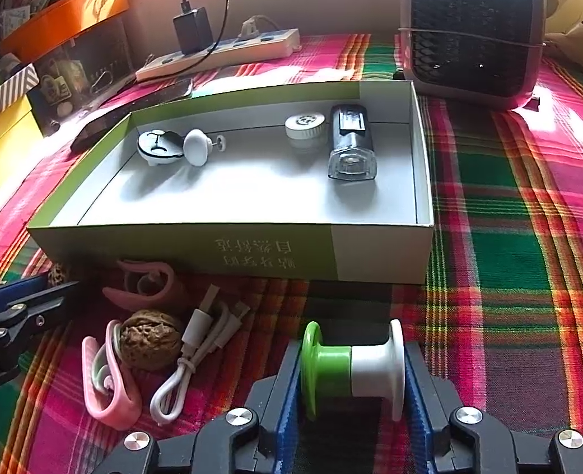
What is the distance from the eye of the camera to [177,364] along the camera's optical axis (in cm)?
13.1

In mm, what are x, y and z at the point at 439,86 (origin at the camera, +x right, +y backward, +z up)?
(117, -246, 127)

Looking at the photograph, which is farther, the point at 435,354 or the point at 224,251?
the point at 224,251

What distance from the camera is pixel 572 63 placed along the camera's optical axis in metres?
0.339

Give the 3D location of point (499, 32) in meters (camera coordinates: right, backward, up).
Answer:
(0.145, -0.189, 0.158)

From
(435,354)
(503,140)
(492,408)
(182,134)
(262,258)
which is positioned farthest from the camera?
(182,134)

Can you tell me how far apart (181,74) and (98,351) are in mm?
436

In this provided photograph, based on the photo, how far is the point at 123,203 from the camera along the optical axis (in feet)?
0.764

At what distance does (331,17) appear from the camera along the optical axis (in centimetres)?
49.7

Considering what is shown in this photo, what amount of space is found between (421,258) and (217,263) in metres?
0.089

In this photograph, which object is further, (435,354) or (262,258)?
(262,258)

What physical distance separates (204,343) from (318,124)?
0.491 ft

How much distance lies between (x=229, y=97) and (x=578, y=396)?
282mm

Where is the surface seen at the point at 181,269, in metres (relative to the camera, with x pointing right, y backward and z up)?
(-0.055, -0.164, -0.015)

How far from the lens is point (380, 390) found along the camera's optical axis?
0.302ft

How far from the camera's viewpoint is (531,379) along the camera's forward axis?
0.099 m

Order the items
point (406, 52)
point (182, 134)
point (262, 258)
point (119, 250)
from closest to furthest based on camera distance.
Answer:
1. point (262, 258)
2. point (119, 250)
3. point (406, 52)
4. point (182, 134)

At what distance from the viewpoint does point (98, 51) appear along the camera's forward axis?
20.36 inches

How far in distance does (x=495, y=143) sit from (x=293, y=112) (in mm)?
149

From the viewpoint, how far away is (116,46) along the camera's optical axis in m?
0.555

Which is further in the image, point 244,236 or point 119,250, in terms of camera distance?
point 119,250

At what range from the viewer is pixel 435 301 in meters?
0.133

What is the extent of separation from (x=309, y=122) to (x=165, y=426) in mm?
190
